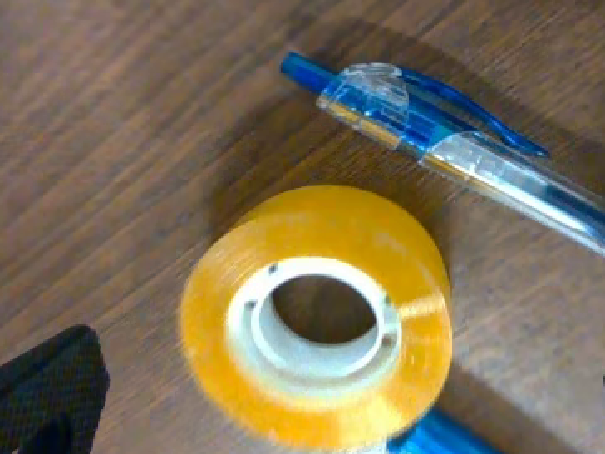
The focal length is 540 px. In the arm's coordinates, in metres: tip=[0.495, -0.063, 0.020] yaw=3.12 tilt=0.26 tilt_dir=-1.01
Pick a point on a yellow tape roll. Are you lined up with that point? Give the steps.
Yellow tape roll: pixel (326, 398)
Spot straight below the gripper: (368, 310)
Error right in the picture ≈ -0.009 m
Error up in the picture ≈ -0.020 m
Picture right, in the arm's axes = (cos(yaw), sin(yaw)) = (cos(3.12), sin(3.12)) = (-1.000, 0.022)
Picture up, in the arm's axes = (-sin(yaw), cos(yaw)) = (-0.022, -1.000)
Move = error right × picture right + error up × picture up = -0.009 × (-1.000, 0.022) + (-0.020) × (-0.022, -1.000) = (0.009, 0.020) m
Goal = tip + move = (0.495, -0.063) + (0.009, 0.020) = (0.504, -0.043) m
Distance to move = √(0.009² + 0.020²) = 0.022 m
Lined up (within 0.02 m)? 0.022 ≥ 0.02, so no
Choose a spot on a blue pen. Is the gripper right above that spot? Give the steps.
Blue pen: pixel (386, 100)
Spot straight below the gripper: (368, 310)
Error right in the picture ≈ 0.001 m
Error up in the picture ≈ 0.041 m
Picture right, in the arm's axes = (cos(yaw), sin(yaw)) = (cos(3.12), sin(3.12)) = (-1.000, 0.022)
Picture up, in the arm's axes = (-sin(yaw), cos(yaw)) = (-0.022, -1.000)
Move = error right × picture right + error up × picture up = 0.001 × (-1.000, 0.022) + 0.041 × (-0.022, -1.000) = (-0.002, -0.041) m
Goal = tip + move = (0.495, -0.063) + (-0.002, -0.041) = (0.493, -0.104) m
Distance to move = √((-0.002)² + (-0.041)²) = 0.041 m
Lined up (within 0.02 m)? 0.041 ≥ 0.02, so no
